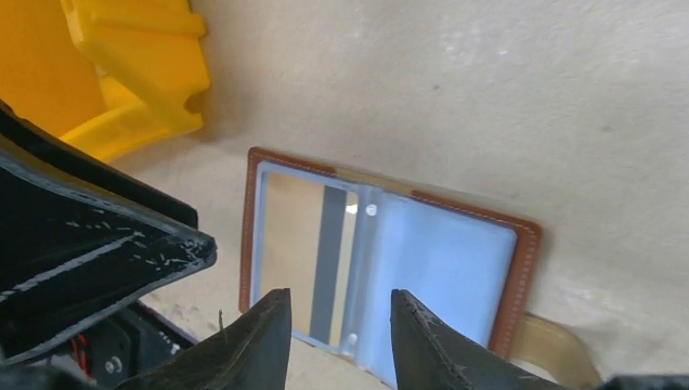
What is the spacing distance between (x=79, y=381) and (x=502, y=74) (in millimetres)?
184

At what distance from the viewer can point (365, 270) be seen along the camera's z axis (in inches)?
9.14

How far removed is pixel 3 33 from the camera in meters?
0.281

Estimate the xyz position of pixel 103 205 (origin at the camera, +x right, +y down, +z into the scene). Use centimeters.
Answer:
(-8.0, 0.4, 15.6)

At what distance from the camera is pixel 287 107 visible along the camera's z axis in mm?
247

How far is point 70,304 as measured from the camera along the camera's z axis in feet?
0.523

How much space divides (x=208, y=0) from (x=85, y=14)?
0.075 meters

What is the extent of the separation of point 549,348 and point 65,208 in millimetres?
190

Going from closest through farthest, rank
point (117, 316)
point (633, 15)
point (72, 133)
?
point (633, 15), point (72, 133), point (117, 316)

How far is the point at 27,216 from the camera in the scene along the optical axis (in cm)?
14.4

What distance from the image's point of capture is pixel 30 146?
0.527 ft

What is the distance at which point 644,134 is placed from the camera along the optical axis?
0.543 ft

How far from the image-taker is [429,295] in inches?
8.28

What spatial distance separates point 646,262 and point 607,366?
0.151 feet

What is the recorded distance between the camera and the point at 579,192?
0.179 metres

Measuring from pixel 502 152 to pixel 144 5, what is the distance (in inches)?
7.34

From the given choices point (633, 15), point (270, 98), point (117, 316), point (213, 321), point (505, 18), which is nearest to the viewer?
point (633, 15)

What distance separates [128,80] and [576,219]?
0.207 metres

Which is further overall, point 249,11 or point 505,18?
point 249,11

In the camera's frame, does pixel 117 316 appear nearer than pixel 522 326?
No

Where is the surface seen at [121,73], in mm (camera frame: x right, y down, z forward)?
(-103, -56, 221)

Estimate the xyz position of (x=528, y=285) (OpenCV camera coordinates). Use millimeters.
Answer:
(75, 37, 191)
